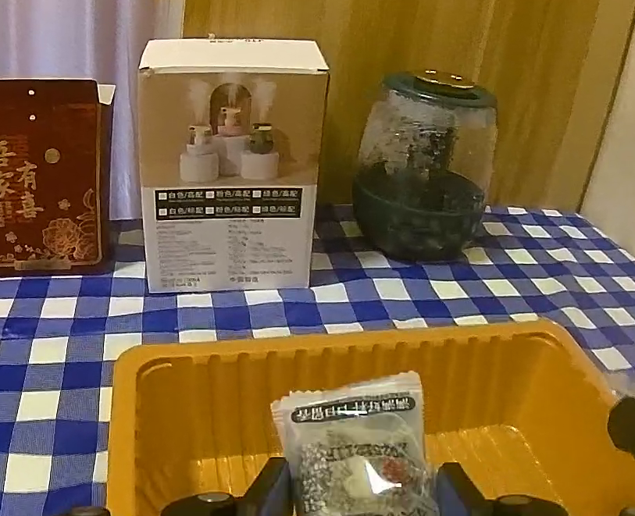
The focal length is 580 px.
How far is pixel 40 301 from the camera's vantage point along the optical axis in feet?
1.422

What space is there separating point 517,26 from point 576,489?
485mm

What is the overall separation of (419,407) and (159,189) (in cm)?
31.8

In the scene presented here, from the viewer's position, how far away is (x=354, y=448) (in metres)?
0.149

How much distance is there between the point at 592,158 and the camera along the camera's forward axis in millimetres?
695

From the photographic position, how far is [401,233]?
53.0 cm

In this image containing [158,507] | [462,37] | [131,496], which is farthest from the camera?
[462,37]

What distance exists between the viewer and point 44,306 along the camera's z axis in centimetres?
42.9

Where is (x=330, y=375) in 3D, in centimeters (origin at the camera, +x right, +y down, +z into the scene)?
(0.7, 6.6, 32.5)

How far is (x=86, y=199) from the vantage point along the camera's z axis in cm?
44.3

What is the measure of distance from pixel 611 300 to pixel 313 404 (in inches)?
18.65

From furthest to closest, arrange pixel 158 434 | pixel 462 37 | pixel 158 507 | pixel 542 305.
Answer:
pixel 462 37 → pixel 542 305 → pixel 158 434 → pixel 158 507

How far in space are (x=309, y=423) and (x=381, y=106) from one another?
39.7cm

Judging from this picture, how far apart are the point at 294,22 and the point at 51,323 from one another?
0.341 m

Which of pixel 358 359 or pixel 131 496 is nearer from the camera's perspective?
pixel 131 496

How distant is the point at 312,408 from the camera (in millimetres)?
159

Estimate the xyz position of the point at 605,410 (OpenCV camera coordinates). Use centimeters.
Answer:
(16.4, 8.4, 29.5)

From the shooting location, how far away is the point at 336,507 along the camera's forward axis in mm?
138

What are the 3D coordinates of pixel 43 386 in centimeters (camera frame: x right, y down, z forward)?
(-18.5, 8.0, 35.3)

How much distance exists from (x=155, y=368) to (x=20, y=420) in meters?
0.111

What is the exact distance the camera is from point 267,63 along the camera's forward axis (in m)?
0.403

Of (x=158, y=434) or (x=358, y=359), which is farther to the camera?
(x=358, y=359)

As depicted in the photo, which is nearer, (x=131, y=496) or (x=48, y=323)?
(x=131, y=496)
